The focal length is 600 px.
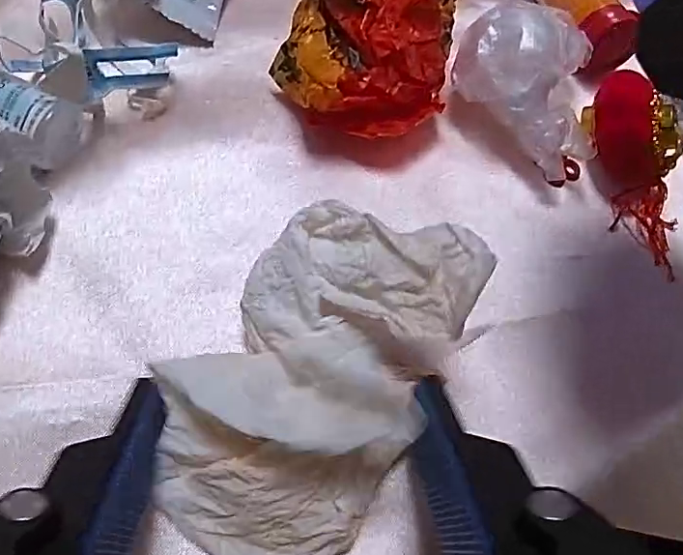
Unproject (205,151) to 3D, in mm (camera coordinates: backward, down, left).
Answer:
(-155, -34, 37)

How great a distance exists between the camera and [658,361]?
0.155 metres

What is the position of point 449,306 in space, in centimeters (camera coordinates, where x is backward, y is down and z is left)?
(-13.5, 0.7, -2.5)

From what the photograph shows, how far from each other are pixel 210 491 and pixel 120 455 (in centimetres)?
2.9

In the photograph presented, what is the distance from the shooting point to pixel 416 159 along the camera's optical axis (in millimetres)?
169

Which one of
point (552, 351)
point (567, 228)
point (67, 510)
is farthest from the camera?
point (567, 228)

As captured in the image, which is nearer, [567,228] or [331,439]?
[331,439]

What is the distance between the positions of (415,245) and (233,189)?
50mm

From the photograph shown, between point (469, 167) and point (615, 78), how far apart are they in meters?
0.059

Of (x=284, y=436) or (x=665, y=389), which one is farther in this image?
(x=665, y=389)

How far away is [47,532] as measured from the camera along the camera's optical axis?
7.1cm

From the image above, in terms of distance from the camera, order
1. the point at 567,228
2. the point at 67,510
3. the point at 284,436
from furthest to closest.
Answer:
the point at 567,228 → the point at 284,436 → the point at 67,510

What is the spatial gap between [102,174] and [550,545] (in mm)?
133

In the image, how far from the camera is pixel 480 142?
0.178 metres

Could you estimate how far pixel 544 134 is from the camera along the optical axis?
0.169 meters

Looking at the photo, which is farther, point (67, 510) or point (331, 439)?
point (331, 439)

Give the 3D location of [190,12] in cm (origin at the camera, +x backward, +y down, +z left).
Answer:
(-17.0, -8.3, 4.7)

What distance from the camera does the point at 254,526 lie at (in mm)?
115

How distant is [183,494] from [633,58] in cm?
23.3

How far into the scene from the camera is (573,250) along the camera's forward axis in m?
0.167

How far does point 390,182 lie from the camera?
16.3 cm

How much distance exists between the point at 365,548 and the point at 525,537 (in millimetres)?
50

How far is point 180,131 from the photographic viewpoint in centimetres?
15.6
